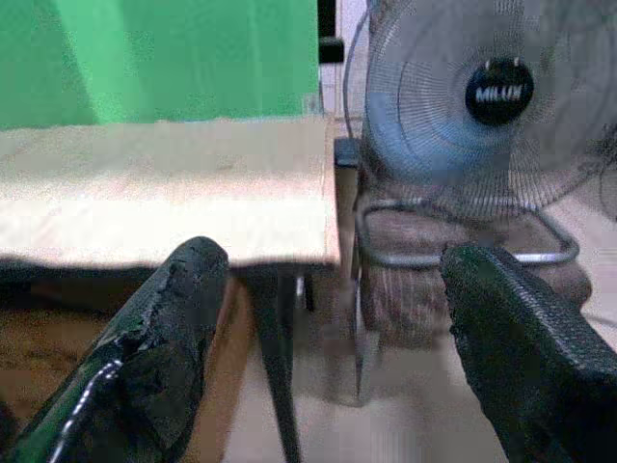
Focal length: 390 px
Please tell me the depth of the spot at pixel column 565, row 398 as seen from the camera. Round it. Write numbers in words. Answer: Two inches
Range to the spot at pixel column 445, row 148? Round it. Write numbers in words. Answer: Twenty-four inches
For this photo, is the spot at pixel column 194, row 165 or the spot at pixel column 179, row 373 closer to the camera? Answer: The spot at pixel column 179, row 373
If I drew a straight line from the spot at pixel column 147, row 417 to the spot at pixel column 445, row 148, how long would it be? Round it. Write numbers in words. Answer: Twenty-four inches
Quick one: depth of the spot at pixel column 521, row 376? Round it. Write numbers in words. Answer: Three inches
What's the range from the camera to the spot at pixel column 576, row 177? Round it. Write numbers in words. Answer: Twenty-four inches
Is the spot at pixel column 147, row 417 more distant from the camera than 6 inches? Answer: No
